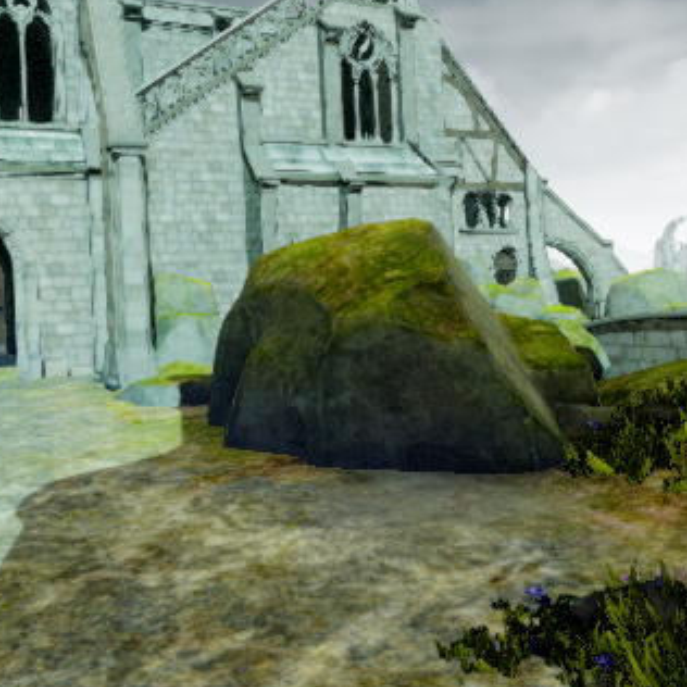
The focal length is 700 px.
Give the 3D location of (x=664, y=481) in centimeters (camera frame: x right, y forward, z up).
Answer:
(304, 696, -127)

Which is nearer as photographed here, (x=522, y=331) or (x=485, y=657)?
(x=485, y=657)

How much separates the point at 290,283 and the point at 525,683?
7662mm

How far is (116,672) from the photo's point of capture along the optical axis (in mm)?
4437

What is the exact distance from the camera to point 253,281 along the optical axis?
1183 centimetres

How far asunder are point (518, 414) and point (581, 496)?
1485mm

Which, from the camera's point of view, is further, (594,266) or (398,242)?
(594,266)

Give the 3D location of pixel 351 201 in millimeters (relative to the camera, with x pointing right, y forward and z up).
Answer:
(237, 23125, 4892)

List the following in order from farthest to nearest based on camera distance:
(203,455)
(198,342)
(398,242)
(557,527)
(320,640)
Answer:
(198,342) > (398,242) > (203,455) > (557,527) > (320,640)

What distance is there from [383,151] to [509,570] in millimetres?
21079

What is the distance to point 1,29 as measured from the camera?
80.0 feet

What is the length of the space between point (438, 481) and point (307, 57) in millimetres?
19576

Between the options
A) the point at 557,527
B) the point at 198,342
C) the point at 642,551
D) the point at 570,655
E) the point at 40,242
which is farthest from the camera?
the point at 40,242

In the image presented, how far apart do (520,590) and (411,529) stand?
1.51 m

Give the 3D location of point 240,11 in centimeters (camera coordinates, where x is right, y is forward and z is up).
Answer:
(-386, 2461, 1243)

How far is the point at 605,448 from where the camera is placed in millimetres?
7623

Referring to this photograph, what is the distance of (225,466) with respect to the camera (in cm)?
915

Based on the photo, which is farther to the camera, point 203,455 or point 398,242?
point 398,242

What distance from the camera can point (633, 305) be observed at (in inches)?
1138

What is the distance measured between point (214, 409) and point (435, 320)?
431 cm

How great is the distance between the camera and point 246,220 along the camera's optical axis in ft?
74.9

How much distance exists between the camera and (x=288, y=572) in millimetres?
5846

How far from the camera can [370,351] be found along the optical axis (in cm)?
926
